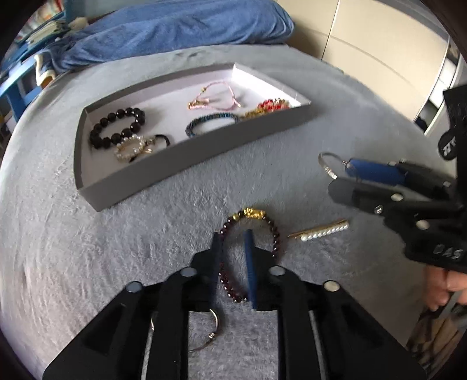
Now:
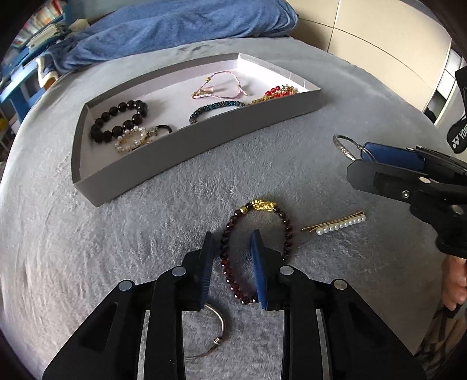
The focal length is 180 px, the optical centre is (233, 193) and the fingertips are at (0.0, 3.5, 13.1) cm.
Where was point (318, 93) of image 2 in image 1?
[308, 107]
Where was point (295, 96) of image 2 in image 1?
[286, 110]
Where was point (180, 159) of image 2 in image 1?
[177, 169]
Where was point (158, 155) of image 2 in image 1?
[157, 165]
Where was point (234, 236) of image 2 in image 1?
[227, 241]
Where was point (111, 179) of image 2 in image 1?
[113, 187]
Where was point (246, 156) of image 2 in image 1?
[238, 168]
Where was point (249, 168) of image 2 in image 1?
[241, 178]
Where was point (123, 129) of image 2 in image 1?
[121, 136]
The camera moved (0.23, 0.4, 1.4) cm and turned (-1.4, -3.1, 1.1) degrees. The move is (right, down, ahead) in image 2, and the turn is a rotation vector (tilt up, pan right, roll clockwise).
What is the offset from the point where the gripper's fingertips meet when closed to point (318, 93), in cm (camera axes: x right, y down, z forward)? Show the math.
Match in image 1: (308, 107)
Lens distortion: too large to triangulate
Depth ≈ 19.3 cm
Right of the camera ≈ 11.3 cm
Down from the camera ≈ -13.2 cm
Offset = (right, down, depth) - fingertips = (11.3, -13.2, 19.3) - (0.0, 3.5, 13.1) = (11.3, -16.7, 6.2) cm
Between the fingers? no
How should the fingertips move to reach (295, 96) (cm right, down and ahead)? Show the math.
Match in image 1: (286, 110)
Lens distortion: too large to triangulate
Depth ≈ 17.3 cm
Right of the camera ≈ 7.0 cm
Down from the camera ≈ -10.9 cm
Offset = (right, down, depth) - fingertips = (7.0, -10.9, 17.3) - (0.0, 3.5, 13.1) = (7.0, -14.4, 4.2) cm
Between the fingers? no
